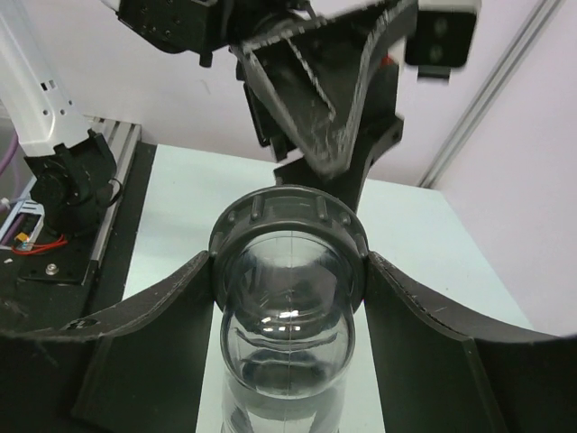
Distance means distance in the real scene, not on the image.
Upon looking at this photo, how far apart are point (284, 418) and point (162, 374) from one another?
0.201 feet

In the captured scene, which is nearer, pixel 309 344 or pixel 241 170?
pixel 309 344

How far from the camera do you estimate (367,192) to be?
80.6 cm

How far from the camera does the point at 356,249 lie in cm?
13.4

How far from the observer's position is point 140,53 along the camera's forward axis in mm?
645

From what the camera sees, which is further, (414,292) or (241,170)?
(241,170)

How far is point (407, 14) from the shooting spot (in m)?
0.210

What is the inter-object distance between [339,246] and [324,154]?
0.148ft

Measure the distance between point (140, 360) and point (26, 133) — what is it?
1.416 feet

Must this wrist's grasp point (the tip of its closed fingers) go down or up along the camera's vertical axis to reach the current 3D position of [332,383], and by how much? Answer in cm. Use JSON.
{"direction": "down", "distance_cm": 4.4}

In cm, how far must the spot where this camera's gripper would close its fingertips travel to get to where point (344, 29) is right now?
13.1

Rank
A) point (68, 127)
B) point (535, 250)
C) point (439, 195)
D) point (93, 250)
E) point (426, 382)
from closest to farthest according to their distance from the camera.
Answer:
point (426, 382)
point (68, 127)
point (93, 250)
point (535, 250)
point (439, 195)

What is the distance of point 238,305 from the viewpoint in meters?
0.124

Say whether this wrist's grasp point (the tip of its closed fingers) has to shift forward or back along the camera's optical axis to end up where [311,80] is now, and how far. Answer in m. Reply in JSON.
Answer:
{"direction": "forward", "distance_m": 0.028}

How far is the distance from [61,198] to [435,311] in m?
0.457

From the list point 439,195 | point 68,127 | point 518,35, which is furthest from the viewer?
point 439,195

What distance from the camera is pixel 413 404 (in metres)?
0.087

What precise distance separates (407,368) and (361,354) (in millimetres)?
433

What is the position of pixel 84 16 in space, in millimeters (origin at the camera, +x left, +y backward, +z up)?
(354, -593, 343)

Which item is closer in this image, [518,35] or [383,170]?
[518,35]

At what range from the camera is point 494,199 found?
74.1 centimetres

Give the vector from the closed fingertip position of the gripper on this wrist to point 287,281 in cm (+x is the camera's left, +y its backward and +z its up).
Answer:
(0.1, 2.5, -0.5)

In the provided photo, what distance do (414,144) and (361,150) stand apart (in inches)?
27.51

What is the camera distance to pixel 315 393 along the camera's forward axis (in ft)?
0.408

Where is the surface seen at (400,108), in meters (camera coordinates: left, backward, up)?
(-0.245, -0.797, 0.249)

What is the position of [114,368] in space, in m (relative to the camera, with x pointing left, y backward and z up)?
(0.032, -0.062, -0.027)

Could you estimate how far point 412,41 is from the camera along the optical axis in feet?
0.806
